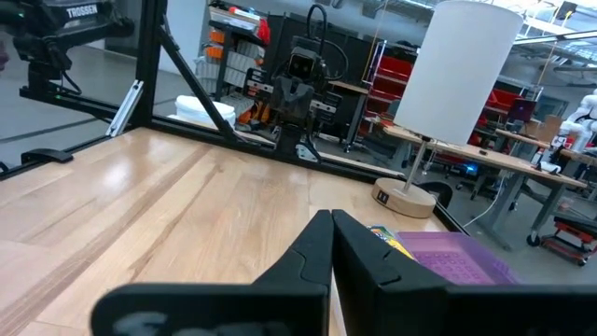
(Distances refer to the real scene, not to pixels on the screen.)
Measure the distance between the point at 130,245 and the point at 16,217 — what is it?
12.8 cm

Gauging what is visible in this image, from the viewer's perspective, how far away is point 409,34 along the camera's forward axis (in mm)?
4531

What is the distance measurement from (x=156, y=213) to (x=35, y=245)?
130mm

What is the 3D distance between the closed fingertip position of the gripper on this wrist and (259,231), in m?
0.34

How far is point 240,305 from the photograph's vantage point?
3.5 centimetres

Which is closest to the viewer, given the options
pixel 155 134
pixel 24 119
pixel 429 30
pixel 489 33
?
pixel 489 33

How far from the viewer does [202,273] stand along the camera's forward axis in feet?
1.08

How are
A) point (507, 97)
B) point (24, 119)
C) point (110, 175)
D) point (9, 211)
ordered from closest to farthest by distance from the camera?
point (9, 211) < point (110, 175) < point (24, 119) < point (507, 97)

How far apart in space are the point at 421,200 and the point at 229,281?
0.47m

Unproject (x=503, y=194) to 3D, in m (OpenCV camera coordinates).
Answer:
(1.993, 0.242, 2.936)

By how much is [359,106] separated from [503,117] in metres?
2.09

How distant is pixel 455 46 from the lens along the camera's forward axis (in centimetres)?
55.2

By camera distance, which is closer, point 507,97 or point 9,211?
point 9,211

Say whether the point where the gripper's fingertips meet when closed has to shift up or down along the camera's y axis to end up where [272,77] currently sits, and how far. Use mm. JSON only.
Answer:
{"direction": "up", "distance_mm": 196}

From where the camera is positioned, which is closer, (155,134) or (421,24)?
(155,134)

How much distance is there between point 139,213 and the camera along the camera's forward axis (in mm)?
400

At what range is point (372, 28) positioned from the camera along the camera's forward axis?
4.59 metres

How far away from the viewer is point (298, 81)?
55.1cm

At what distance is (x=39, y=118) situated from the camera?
2.72 metres

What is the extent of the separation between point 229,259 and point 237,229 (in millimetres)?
68

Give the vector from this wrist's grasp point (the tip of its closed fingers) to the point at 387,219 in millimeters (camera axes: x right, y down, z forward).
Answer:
(161, 79, 483)

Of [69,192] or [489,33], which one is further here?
[489,33]

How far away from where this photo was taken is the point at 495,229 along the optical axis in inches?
117.34

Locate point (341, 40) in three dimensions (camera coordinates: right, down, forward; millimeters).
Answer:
(583, -1802, 4195)

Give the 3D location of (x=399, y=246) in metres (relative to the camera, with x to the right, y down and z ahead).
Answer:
(0.139, 0.107, 0.419)

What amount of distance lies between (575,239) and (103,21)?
406.6cm

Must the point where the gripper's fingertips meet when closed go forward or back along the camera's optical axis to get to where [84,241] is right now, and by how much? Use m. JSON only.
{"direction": "forward", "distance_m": 0.217}
